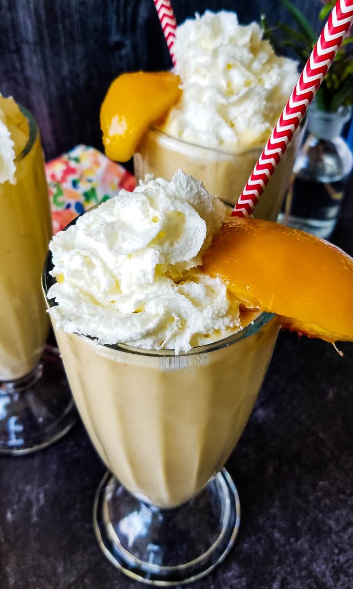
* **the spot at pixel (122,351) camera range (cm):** 33.8
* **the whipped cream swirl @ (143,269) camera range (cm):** 34.5
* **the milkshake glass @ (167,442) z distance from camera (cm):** 37.8
